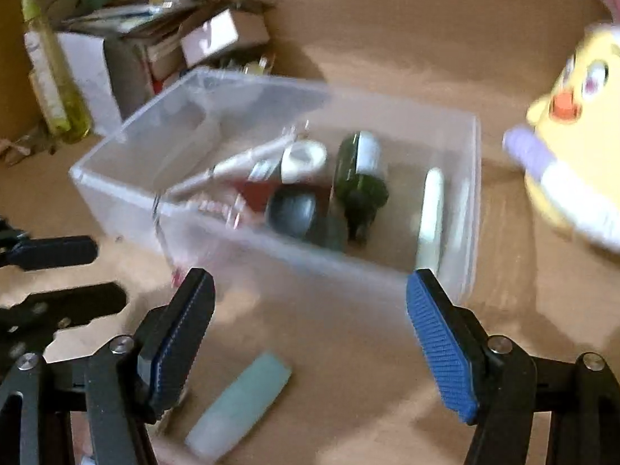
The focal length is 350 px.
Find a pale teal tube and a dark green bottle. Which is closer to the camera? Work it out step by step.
Pale teal tube: at (239, 402), depth ≈ 15.7 cm
Dark green bottle: at (362, 176), depth ≈ 23.7 cm
Depths: 15.7 < 23.7
Answer: pale teal tube
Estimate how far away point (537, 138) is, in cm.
21.1
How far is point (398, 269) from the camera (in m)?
0.229
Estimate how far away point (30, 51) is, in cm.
28.6
